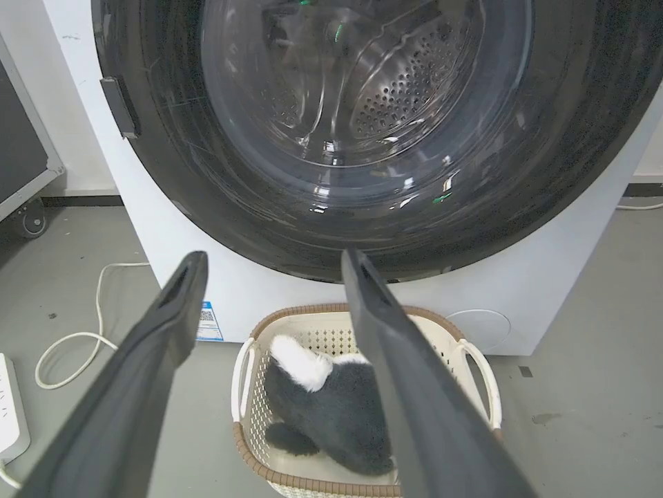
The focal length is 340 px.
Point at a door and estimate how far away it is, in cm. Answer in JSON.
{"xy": [163, 137], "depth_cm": 36.2}
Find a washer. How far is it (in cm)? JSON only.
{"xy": [521, 297], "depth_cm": 46.2}
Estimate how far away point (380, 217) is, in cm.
38.4
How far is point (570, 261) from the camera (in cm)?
41.3
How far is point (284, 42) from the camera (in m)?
0.340
